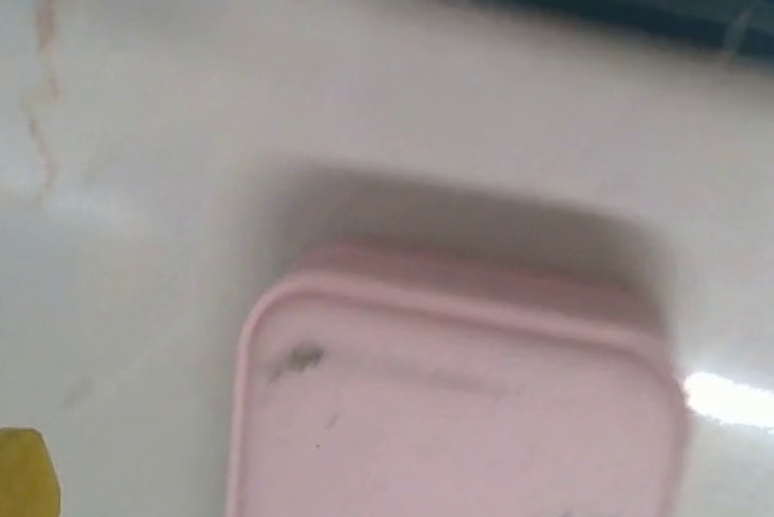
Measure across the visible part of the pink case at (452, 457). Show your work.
Physical span ≈ 8.8 cm
Edges: (234, 442), (678, 473)
Span in pixels = √((678 - 234)² + (473 - 442)²) = 445 px
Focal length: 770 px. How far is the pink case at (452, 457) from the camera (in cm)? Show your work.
Distance = focal length · physical span / span in pixels = 770 · 8.8 / 445 = 15.2 cm
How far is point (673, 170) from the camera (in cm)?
15.0
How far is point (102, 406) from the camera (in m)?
0.19
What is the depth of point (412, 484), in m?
0.15
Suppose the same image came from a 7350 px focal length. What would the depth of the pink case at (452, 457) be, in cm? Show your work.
Distance = focal length · physical span / span in pixels = 7350 · 8.8 / 445 = 145.3 cm
